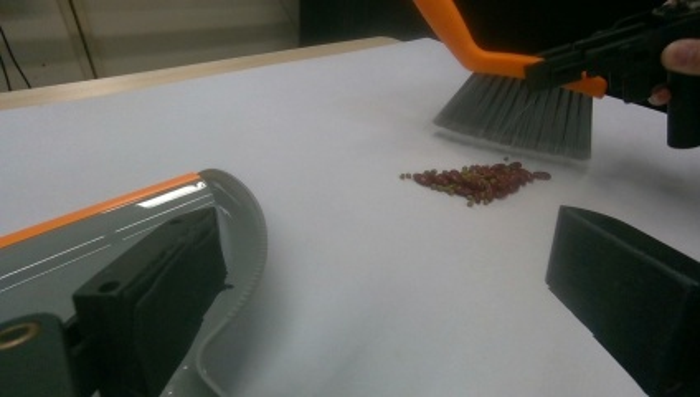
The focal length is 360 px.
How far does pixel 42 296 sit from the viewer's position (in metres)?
0.17

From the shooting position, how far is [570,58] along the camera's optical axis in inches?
10.93

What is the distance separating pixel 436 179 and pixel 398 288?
0.12 metres

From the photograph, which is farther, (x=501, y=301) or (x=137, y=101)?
(x=137, y=101)

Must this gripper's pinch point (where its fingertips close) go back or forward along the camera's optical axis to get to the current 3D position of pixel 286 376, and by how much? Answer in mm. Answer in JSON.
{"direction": "forward", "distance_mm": 43}

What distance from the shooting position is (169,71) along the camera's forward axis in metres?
0.46

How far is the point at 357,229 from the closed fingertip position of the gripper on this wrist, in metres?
0.12

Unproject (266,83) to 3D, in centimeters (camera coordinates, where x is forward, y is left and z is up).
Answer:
(41.3, 9.7, 13.3)

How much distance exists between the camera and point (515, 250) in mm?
236

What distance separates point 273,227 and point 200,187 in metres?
0.06

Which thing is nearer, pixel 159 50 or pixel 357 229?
pixel 357 229

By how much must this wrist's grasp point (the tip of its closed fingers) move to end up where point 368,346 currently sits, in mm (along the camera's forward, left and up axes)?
(58, 1, -64)

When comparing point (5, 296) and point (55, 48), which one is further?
point (55, 48)

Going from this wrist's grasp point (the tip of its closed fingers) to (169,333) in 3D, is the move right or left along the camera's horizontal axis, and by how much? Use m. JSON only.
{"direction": "left", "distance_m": 0.045}

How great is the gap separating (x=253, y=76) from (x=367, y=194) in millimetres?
248

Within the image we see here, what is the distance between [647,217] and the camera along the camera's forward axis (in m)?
0.28

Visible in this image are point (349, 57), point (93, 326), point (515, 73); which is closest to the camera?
point (93, 326)

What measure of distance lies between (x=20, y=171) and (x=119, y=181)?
0.07m

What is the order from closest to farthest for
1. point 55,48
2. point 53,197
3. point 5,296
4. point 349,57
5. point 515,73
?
point 5,296 < point 53,197 < point 515,73 < point 349,57 < point 55,48

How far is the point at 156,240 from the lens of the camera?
0.08 meters

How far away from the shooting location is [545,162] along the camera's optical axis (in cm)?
33.7

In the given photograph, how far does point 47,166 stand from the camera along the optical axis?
250 millimetres

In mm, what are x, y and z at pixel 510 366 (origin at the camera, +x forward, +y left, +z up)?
(172, -77, -81)

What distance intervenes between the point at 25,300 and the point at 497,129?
0.37 metres

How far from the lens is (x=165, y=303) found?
69 millimetres

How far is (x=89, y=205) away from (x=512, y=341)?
0.853 feet

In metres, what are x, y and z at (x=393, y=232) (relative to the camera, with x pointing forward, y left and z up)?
(0.238, -0.029, -0.022)
